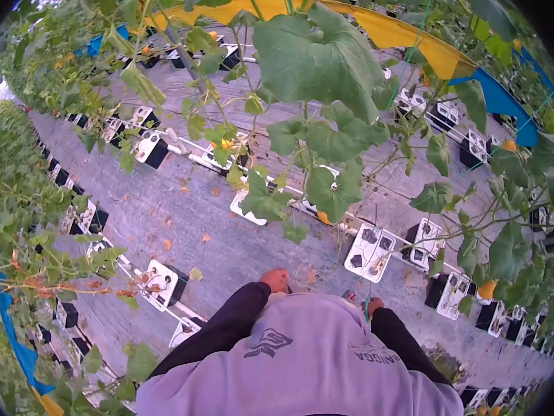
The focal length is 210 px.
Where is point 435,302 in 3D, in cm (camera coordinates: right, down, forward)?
(116.5, 66.5, 111.2)

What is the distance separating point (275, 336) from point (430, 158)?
29.75 inches

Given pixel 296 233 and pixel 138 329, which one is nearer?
pixel 296 233

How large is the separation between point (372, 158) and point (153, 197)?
1883 millimetres

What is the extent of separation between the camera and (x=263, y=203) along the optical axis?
477 millimetres

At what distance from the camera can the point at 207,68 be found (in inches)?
25.34

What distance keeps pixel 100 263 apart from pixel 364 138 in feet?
4.733

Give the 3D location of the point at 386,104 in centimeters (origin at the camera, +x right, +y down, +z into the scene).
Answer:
(38.9, -36.5, 61.7)

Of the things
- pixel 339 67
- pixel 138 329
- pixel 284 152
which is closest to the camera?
pixel 339 67

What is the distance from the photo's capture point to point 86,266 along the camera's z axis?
0.862 metres

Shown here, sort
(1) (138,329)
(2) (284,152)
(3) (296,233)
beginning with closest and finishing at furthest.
(2) (284,152)
(3) (296,233)
(1) (138,329)

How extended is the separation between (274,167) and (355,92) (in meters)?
1.456

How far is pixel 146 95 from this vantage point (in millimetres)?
375

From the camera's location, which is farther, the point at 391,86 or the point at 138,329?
the point at 138,329

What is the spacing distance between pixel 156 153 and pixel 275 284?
65.39 inches

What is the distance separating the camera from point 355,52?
0.189 metres

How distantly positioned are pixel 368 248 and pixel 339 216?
66.5 centimetres

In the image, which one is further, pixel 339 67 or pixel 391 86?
pixel 391 86

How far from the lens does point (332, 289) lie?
1362 mm

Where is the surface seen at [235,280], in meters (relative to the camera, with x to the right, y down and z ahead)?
(-0.285, 0.505, 1.416)

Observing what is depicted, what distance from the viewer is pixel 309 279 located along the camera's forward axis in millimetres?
1388

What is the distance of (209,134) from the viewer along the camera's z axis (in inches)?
28.43

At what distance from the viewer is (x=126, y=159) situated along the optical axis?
143.2 centimetres
